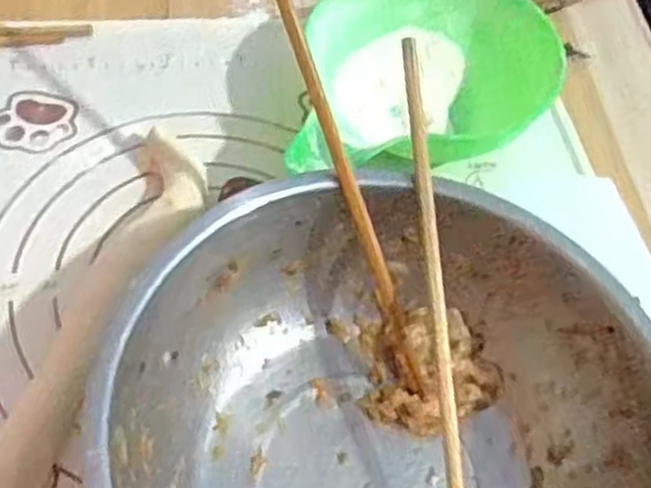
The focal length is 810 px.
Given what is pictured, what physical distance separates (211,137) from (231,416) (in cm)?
17.5

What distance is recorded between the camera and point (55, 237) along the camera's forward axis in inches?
16.68

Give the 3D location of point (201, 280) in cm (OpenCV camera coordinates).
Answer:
(-5.7, 1.6, 36.5)

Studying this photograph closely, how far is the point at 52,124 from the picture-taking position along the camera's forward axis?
1.525 ft

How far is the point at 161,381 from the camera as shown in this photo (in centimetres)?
35.5

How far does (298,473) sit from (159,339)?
0.292 feet

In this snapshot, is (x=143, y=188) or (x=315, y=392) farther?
(x=143, y=188)

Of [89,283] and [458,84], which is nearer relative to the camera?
[89,283]

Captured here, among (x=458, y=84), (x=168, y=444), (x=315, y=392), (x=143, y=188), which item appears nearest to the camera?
(x=168, y=444)

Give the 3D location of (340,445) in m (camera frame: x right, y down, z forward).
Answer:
(0.006, 0.093, 0.383)

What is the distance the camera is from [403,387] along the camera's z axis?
0.40m

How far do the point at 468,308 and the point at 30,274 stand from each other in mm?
224

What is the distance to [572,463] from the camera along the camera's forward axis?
378mm

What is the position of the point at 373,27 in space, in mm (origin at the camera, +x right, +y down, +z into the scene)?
(30, -137, 503)

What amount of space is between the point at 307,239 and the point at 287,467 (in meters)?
0.11

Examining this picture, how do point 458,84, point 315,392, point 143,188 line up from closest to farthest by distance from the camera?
1. point 315,392
2. point 143,188
3. point 458,84

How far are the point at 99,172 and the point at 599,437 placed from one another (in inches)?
11.44

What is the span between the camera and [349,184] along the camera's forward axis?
365 millimetres

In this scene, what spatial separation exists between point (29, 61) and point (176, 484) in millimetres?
287

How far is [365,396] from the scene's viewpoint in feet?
1.30

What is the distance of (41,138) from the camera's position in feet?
1.50

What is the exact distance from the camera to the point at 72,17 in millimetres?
519

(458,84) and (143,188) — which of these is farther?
(458,84)
